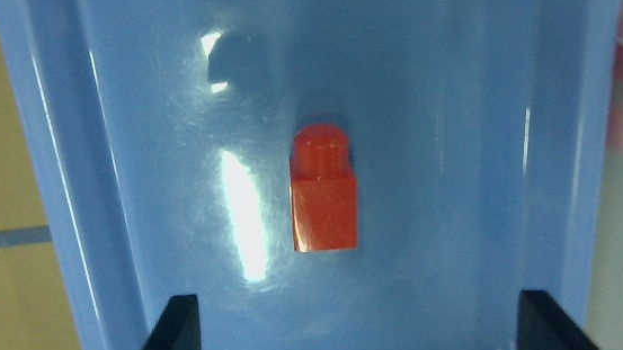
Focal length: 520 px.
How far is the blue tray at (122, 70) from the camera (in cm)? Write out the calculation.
True size ≈ 25.6 cm
Edge pixels: (21, 114), (606, 114)
Size in pixels = 606 - 21 = 585 px
Depth = focal length * true size / size in pixels = 520 * 25.6 / 585 = 22.8 cm
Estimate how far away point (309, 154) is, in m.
0.240
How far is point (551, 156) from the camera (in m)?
0.258
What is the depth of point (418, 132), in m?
0.266
